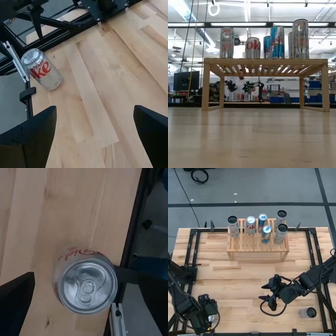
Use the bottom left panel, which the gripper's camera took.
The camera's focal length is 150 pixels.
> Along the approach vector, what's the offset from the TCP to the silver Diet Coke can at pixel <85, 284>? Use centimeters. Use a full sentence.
Depth-wise, along the approach, the silver Diet Coke can at pixel <85, 284> lies in front of the fingers by 2.9 centimeters.
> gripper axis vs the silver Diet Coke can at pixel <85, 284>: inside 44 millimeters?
yes
